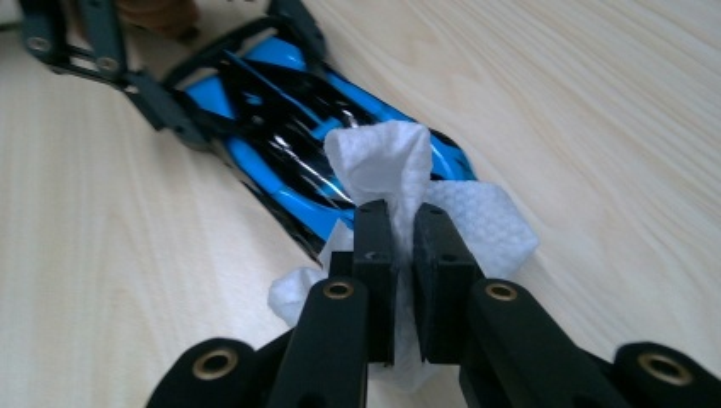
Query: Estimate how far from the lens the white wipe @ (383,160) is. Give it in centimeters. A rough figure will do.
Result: About 11 centimeters.
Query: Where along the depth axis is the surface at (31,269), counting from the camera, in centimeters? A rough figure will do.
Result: About 16 centimeters.
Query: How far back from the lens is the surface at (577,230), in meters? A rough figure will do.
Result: Close to 0.14 meters.
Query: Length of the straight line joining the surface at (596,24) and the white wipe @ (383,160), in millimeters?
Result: They're about 177 millimeters apart.
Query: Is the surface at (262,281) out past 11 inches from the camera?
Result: no
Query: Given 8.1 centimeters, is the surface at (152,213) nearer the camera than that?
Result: no
